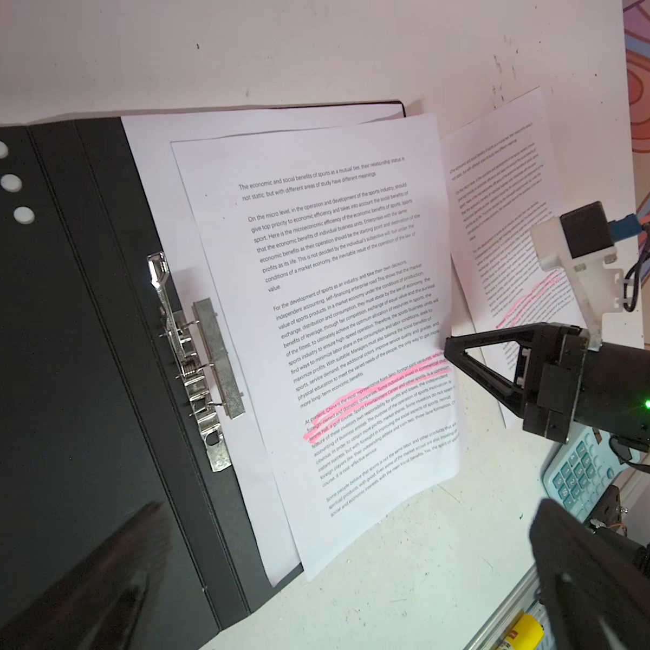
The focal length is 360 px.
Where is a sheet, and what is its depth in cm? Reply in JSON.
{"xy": [318, 208], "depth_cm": 26.8}
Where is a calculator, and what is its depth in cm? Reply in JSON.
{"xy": [585, 466], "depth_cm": 47.7}
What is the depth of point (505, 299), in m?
0.396
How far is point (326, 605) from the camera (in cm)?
29.6
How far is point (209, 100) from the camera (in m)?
0.226
